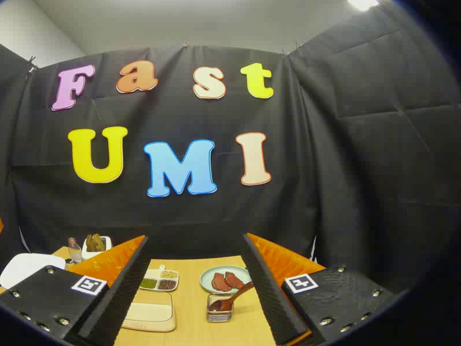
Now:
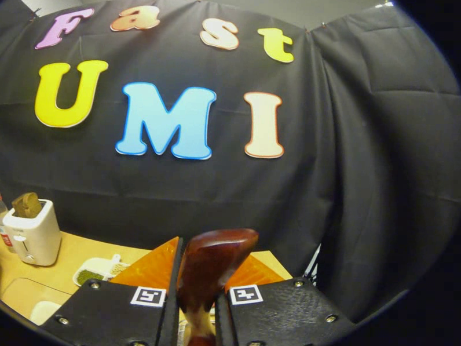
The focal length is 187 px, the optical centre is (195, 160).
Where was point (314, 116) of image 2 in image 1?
[295, 142]
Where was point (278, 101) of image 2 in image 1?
[263, 137]
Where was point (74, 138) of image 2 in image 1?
[112, 188]
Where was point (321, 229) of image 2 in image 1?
[311, 231]
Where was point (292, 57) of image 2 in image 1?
[272, 90]
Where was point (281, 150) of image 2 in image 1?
[269, 177]
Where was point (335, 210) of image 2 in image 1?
[318, 215]
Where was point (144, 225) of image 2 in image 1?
[176, 243]
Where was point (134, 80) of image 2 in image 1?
[151, 140]
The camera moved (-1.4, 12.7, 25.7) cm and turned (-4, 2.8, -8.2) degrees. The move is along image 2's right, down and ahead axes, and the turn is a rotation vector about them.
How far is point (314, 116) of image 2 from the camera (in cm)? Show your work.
In image 1: (295, 142)
Lens distortion: too large to triangulate
Estimated depth ~ 72.4 cm
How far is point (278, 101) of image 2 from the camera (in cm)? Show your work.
In image 1: (263, 137)
Lens distortion: too large to triangulate
Estimated depth ~ 69.7 cm
